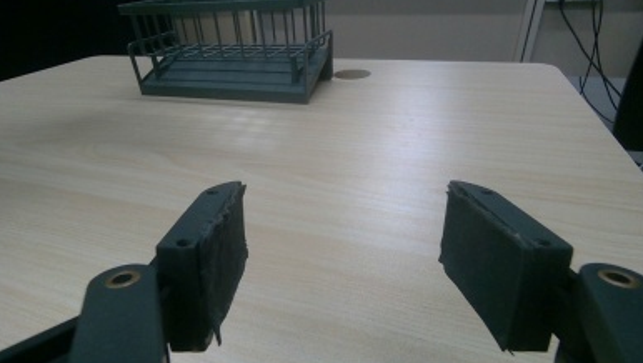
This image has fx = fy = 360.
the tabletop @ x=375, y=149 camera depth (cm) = 31
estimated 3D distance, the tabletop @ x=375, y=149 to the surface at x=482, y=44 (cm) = 167
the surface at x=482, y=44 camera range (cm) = 170
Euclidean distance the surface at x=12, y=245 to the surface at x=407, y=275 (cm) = 24
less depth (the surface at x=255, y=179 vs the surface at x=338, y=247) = surface at x=338, y=247
